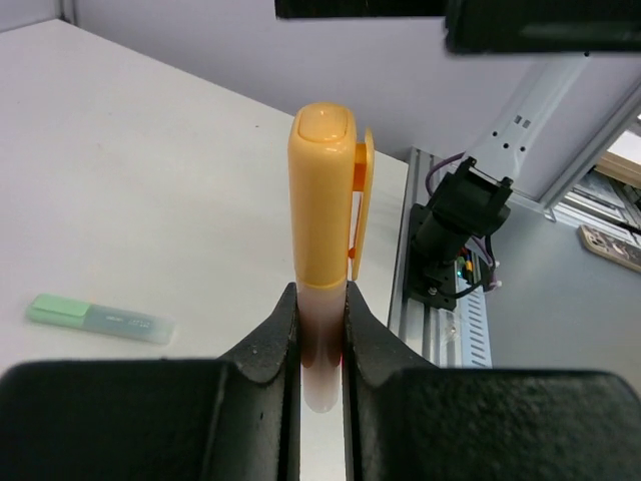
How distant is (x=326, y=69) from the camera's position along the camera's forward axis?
0.731 meters

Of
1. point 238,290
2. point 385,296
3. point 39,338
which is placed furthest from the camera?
point 385,296

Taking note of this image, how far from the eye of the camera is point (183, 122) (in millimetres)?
606

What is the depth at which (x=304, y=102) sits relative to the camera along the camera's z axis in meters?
0.780

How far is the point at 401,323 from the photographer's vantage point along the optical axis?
0.462 meters

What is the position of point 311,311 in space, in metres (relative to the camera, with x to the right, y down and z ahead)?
(-0.004, 0.019, 0.111)

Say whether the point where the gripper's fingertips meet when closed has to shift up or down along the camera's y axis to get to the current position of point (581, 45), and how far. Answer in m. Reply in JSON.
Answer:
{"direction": "up", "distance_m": 0.055}

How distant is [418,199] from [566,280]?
10.74 inches

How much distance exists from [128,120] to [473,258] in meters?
0.548

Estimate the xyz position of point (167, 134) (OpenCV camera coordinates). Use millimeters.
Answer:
(-232, -157, 572)

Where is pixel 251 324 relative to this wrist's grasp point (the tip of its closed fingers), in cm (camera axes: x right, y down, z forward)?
(-7.4, 6.4, 24.7)

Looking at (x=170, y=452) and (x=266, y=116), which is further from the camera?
(x=266, y=116)

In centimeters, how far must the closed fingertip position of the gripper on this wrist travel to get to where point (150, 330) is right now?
26.0

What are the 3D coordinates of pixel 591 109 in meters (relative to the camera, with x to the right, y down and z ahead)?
(0.466, -0.233, 0.682)

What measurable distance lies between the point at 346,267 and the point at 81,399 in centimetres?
7.7

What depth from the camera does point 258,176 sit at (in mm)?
570

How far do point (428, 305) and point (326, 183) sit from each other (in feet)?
1.451

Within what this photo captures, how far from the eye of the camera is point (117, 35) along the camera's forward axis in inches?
30.30

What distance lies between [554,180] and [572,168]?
4.2 centimetres

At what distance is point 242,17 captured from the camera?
70.3 centimetres

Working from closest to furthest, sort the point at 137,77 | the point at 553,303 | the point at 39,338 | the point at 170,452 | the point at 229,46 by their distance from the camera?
the point at 170,452 → the point at 39,338 → the point at 553,303 → the point at 137,77 → the point at 229,46

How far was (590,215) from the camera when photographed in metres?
0.832

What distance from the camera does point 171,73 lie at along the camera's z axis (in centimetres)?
70.6

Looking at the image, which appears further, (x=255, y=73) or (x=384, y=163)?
(x=255, y=73)

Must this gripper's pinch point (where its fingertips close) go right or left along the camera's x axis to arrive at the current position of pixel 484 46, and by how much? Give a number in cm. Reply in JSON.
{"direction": "right", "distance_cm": 2.8}

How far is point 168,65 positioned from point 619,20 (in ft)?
2.600

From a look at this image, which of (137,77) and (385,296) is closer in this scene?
(385,296)
